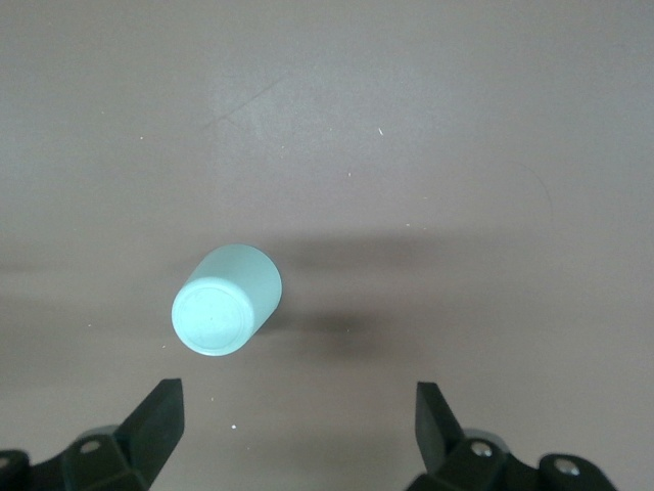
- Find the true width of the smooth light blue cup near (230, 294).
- 6.1 centimeters
